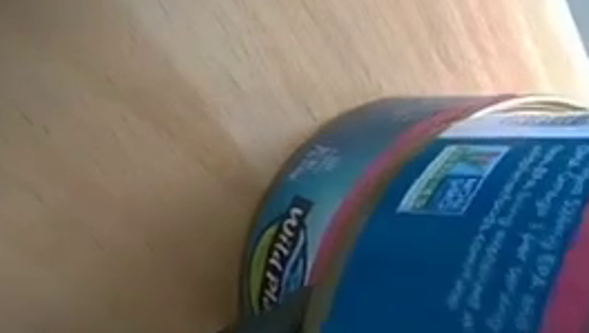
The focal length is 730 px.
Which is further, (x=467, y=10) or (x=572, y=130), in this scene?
(x=467, y=10)

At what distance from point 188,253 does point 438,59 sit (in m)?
0.069

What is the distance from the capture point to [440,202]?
9.7cm

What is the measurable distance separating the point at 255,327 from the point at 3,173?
0.061 metres

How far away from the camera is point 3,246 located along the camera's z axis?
5.23 inches

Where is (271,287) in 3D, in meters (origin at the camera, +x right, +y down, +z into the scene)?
(-0.003, 0.022, 0.135)

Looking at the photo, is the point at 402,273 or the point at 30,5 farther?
the point at 30,5

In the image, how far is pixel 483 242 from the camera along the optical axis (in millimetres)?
87

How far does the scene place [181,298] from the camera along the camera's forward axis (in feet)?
0.481

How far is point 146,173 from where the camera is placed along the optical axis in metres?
0.140

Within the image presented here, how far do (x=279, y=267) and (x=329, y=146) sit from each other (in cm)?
2.5

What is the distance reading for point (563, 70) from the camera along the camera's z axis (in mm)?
181

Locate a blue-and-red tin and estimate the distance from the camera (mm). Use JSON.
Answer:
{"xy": [485, 235], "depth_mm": 88}

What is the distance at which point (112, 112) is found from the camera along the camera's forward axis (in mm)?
137

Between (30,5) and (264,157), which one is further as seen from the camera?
(264,157)

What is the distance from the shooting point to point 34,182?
0.133 m

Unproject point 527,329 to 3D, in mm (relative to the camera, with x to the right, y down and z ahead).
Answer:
(26, 18, 77)
